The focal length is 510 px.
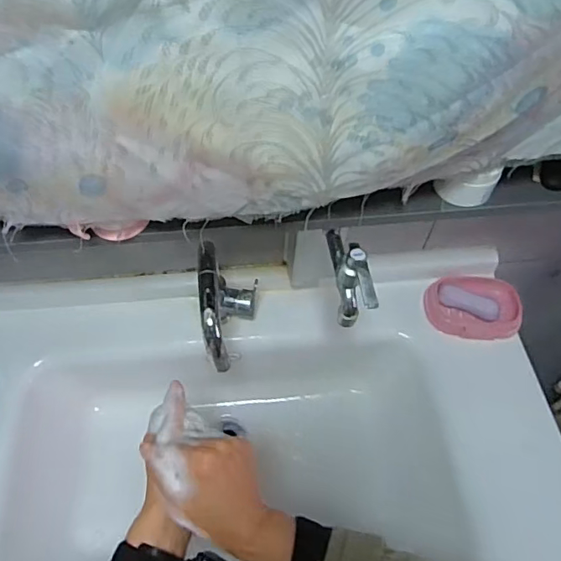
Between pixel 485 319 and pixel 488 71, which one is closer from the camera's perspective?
pixel 488 71

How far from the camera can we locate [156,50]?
0.339m

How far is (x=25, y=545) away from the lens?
2.331ft

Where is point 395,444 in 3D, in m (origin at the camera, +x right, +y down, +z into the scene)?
(0.162, 0.239, 0.809)

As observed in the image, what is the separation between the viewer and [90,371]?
0.810m

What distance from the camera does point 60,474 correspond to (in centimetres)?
76.8

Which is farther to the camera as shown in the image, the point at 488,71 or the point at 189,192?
the point at 189,192

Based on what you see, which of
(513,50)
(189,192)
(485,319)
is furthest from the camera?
(485,319)

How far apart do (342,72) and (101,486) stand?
0.720 metres

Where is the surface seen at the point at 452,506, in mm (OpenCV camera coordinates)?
(223, 302, 753)

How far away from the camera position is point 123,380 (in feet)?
2.746

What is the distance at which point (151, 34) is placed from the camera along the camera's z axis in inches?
12.99

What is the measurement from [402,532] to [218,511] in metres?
0.422

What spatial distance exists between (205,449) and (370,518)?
436mm

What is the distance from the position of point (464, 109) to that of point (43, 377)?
693 mm

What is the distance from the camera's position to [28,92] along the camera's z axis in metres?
0.347

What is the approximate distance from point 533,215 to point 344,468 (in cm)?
47.5

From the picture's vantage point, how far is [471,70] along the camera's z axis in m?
0.359

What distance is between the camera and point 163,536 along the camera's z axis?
47.4 cm

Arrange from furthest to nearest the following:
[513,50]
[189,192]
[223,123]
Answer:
1. [189,192]
2. [223,123]
3. [513,50]

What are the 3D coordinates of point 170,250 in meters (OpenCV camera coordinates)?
(-0.184, -0.052, 0.807)

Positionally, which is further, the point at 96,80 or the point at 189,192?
the point at 189,192

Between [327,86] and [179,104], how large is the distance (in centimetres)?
11.4
